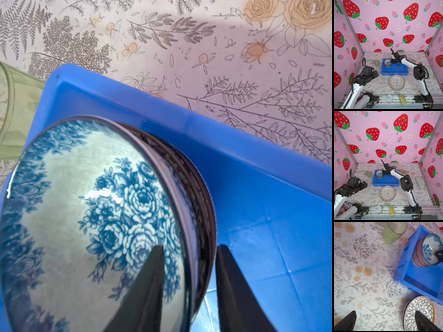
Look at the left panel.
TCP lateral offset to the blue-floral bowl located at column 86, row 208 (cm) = left by 6.5
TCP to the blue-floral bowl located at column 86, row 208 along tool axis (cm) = 4.2
